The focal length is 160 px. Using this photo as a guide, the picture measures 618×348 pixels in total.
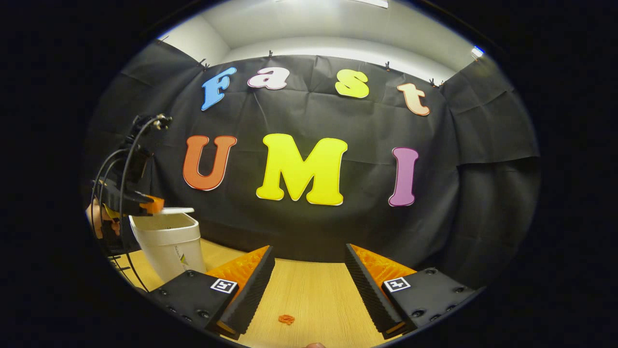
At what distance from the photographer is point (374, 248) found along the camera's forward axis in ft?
2.280

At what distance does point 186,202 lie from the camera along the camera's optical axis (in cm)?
66.0

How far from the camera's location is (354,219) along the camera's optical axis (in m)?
0.690

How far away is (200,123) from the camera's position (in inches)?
27.44

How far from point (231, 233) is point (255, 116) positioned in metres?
0.707

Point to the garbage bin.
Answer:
[169, 241]

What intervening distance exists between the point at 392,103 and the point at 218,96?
110.1 cm

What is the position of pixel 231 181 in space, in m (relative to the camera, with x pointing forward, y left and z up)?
(0.677, 0.379, -0.018)

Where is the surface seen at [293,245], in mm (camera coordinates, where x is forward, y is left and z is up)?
(687, 83, -373)

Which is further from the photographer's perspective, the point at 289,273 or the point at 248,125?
the point at 248,125

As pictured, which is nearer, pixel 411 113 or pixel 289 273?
pixel 289 273

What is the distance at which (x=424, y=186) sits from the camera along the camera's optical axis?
0.702 meters

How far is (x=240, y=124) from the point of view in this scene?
28.10 inches

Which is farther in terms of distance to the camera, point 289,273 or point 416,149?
point 416,149

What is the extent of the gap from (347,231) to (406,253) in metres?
0.453

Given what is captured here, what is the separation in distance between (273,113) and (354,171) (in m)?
0.528

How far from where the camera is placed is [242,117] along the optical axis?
0.719m

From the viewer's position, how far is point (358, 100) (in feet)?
2.446
